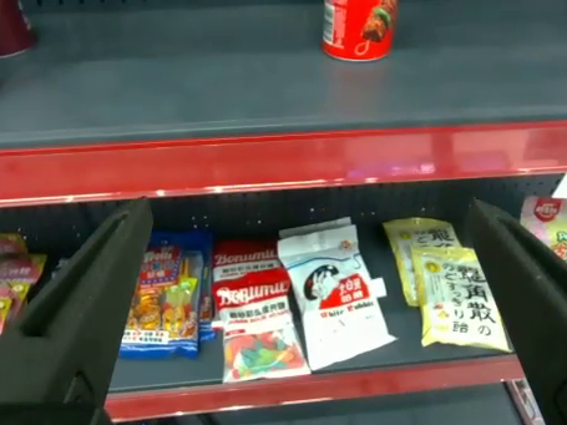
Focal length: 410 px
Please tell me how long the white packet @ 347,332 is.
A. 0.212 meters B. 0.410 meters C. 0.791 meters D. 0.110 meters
A
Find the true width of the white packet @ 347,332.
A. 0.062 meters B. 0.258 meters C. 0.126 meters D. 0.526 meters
C
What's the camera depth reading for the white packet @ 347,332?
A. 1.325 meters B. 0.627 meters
B
